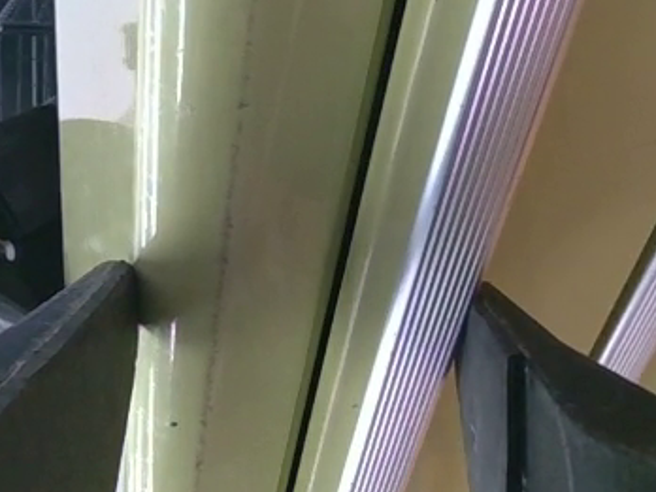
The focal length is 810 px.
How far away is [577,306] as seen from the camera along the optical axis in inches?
5.88

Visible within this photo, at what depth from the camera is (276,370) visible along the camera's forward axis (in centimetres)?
13.8

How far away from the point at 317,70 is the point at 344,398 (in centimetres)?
5.6

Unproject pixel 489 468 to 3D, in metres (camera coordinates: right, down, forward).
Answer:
(0.021, 0.028, 0.105)

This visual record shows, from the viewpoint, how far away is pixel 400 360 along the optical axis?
126 mm

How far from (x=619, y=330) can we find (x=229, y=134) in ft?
0.300

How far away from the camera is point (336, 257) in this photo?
0.414 feet

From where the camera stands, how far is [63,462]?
0.331ft

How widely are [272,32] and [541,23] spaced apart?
0.109ft

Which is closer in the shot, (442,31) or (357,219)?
(442,31)

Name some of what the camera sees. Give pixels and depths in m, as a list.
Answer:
- silver rail [485, 117]: 0.102 m

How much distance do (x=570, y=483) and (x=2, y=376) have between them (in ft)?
0.204

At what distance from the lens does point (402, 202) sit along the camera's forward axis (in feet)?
0.368

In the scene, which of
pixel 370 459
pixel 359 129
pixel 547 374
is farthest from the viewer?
pixel 370 459

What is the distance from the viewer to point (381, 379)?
0.129m

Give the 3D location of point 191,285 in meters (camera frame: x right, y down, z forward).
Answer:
(-0.021, 0.006, 0.126)

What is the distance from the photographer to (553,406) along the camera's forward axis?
0.272 ft

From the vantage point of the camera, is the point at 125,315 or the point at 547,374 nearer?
the point at 547,374
